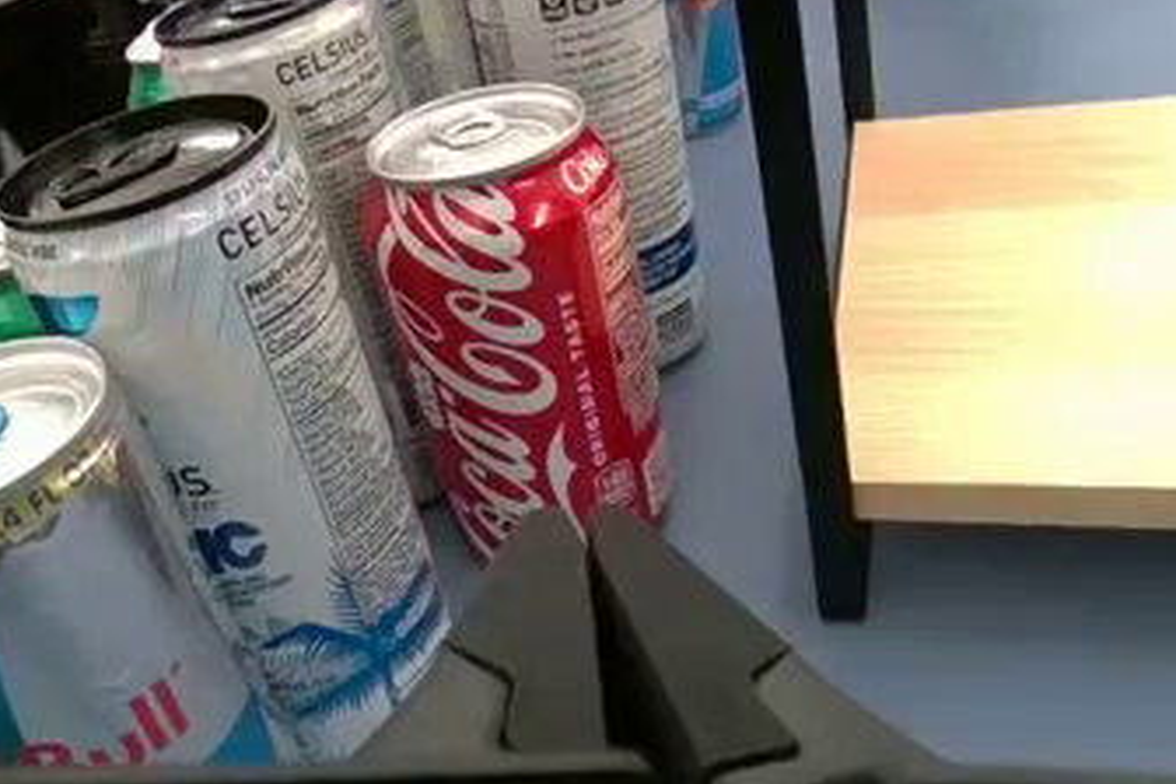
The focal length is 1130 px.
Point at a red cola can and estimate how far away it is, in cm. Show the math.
Position in the image: (519, 306)
Edge pixels: (402, 339), (639, 292)
Apparent size = √((639 − 402)² + (339 − 292)²) = 242 px
Actual size ≈ 6.0 cm
Depth = focal length × actual size ÷ apparent size = 1130 × 6.0 ÷ 242 = 28.0 cm
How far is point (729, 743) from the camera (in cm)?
6.4
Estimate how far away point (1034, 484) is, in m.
0.243
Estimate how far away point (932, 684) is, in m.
0.260
